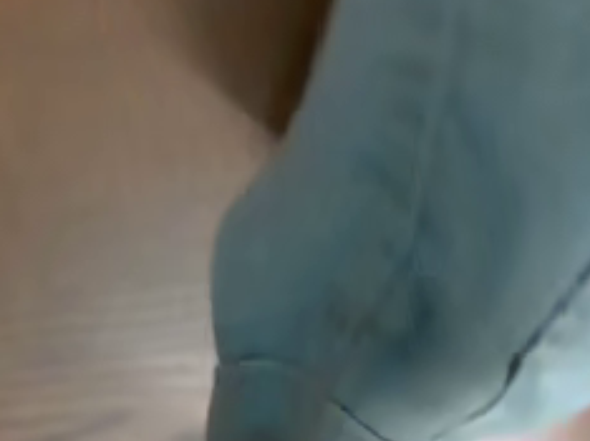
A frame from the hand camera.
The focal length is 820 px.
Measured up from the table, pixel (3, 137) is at 0.00 m.
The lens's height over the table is 0.32 m.
